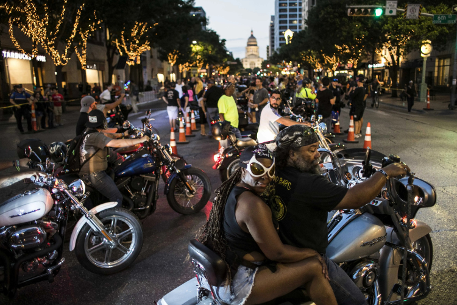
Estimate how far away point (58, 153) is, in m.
5.918
